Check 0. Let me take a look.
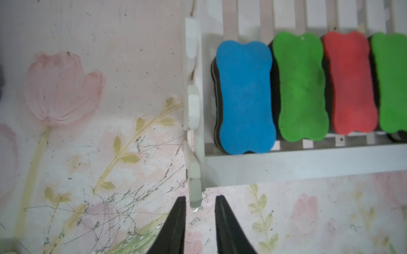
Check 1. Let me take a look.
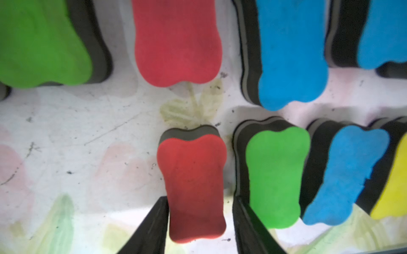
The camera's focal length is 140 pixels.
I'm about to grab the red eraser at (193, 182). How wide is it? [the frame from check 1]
34 millimeters
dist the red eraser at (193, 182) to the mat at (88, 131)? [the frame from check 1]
70 millimeters
